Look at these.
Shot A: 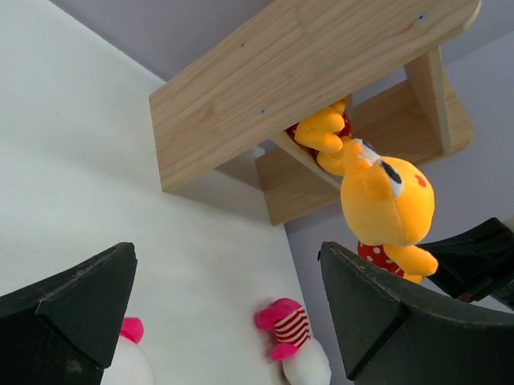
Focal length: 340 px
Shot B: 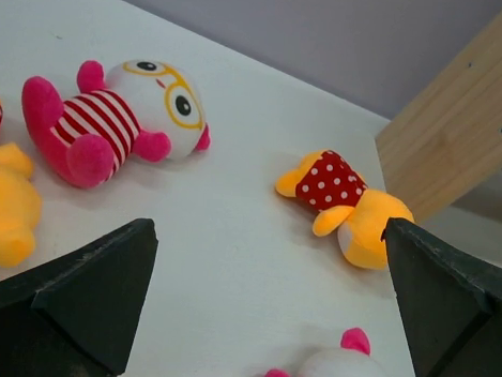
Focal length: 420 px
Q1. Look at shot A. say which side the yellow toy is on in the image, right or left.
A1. right

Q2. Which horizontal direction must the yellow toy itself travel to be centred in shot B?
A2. left

